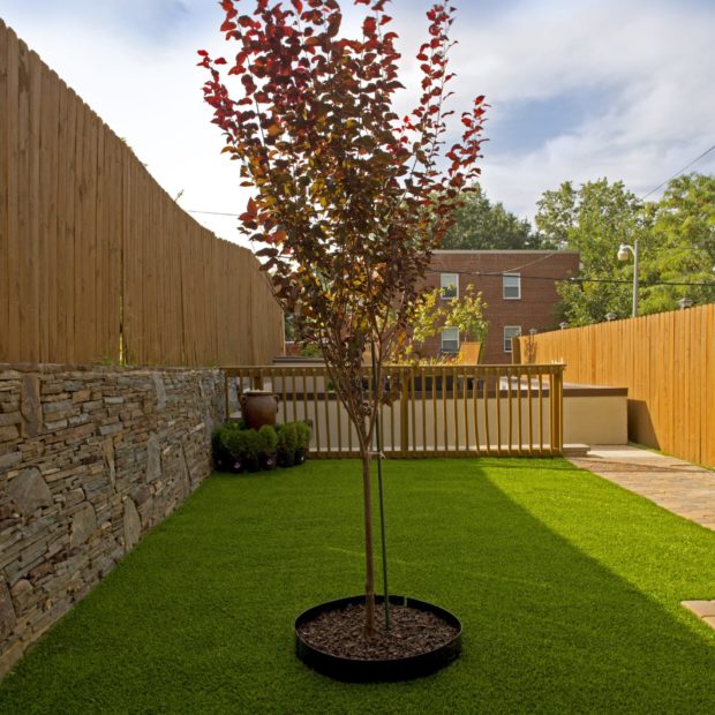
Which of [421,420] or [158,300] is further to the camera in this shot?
[421,420]

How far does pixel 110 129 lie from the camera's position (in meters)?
4.38

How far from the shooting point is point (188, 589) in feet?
11.7

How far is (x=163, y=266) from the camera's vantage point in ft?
19.0

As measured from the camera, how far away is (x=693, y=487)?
6.30 metres

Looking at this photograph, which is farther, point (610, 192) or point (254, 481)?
point (610, 192)

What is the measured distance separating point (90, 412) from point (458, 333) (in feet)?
75.1

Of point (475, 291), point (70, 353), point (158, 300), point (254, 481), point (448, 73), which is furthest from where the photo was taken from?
point (475, 291)

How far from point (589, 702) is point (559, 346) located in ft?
43.5

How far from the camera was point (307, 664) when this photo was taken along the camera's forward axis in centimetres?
266

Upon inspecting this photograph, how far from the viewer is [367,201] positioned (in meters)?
2.54

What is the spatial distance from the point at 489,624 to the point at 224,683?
1.23 metres

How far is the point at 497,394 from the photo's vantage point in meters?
8.68

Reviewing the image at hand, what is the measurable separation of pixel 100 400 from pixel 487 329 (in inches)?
875

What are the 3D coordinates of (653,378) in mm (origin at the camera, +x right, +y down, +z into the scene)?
(4003, 289, 8961)

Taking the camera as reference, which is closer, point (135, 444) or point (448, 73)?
point (448, 73)

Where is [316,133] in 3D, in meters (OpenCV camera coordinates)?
(-0.16, -0.86, 2.53)

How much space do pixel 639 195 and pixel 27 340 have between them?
39.3 m

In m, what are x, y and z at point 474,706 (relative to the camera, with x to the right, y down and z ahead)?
(0.41, 1.22, 2.32)

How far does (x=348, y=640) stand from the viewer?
2793mm

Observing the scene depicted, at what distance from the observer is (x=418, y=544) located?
171 inches

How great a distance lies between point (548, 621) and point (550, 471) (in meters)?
4.26

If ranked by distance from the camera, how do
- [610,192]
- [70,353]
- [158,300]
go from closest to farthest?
[70,353]
[158,300]
[610,192]
